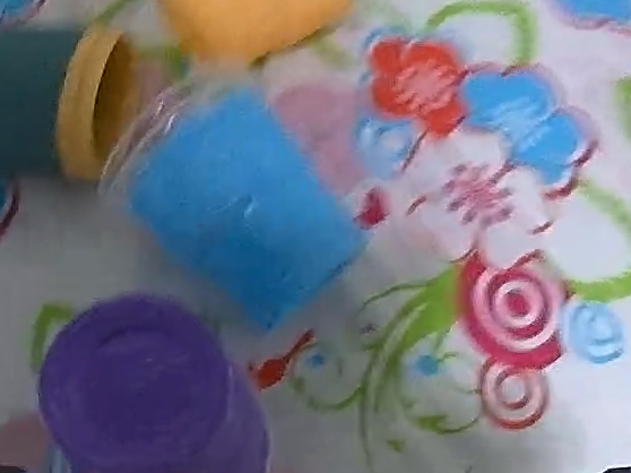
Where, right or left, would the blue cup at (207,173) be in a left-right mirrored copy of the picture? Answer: right
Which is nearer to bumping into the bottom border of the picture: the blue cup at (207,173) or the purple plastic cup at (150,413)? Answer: the purple plastic cup
